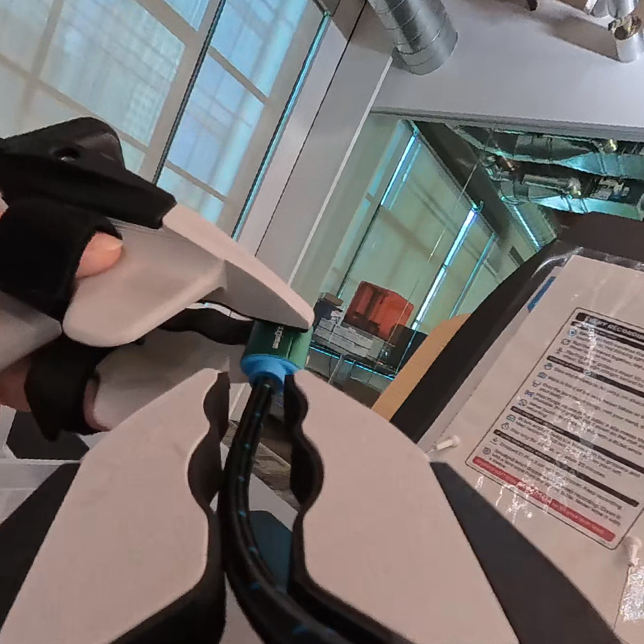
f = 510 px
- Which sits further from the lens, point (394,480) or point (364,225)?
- point (364,225)
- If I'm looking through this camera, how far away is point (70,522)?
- approx. 0.07 metres
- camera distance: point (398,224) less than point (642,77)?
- no
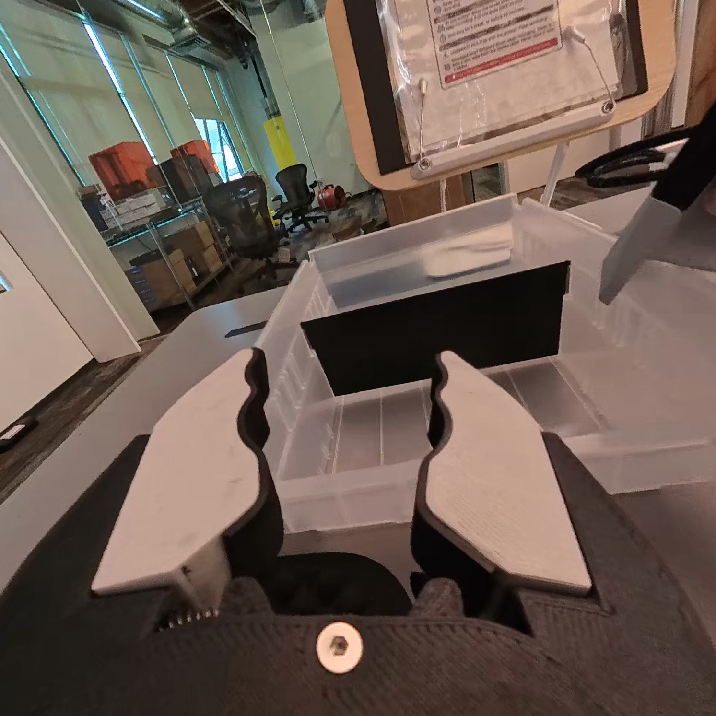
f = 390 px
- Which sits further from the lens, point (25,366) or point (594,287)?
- point (25,366)
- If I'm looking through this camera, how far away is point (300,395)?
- approx. 0.27 metres
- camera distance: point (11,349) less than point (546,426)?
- no
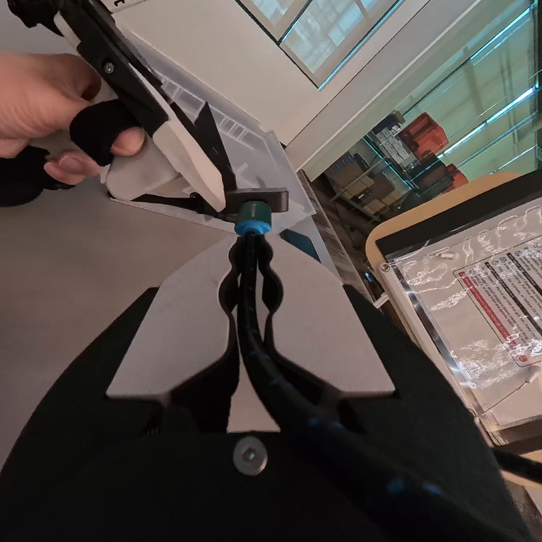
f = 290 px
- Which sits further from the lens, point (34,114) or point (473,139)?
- point (473,139)
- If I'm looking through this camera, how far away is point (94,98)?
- approx. 0.16 metres
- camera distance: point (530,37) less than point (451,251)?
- no
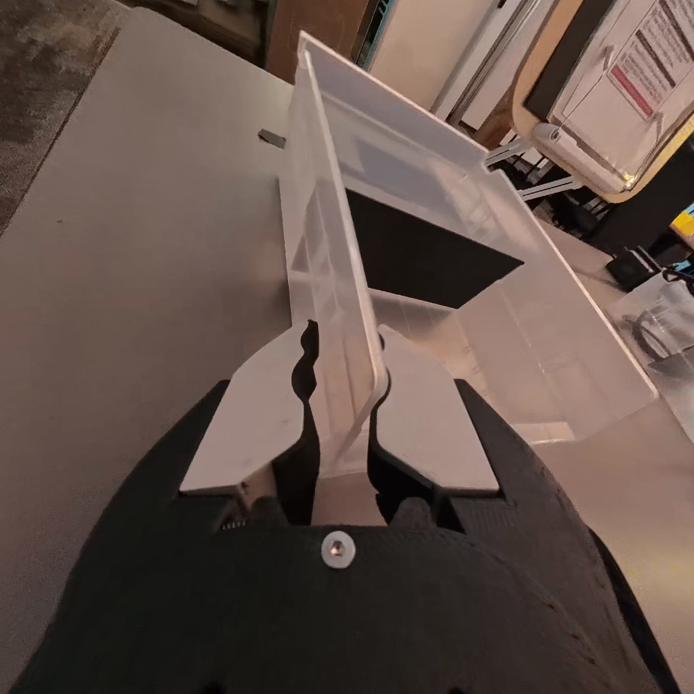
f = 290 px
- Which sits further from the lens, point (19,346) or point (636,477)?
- point (636,477)
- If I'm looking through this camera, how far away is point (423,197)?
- approx. 0.33 metres
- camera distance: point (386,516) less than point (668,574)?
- yes
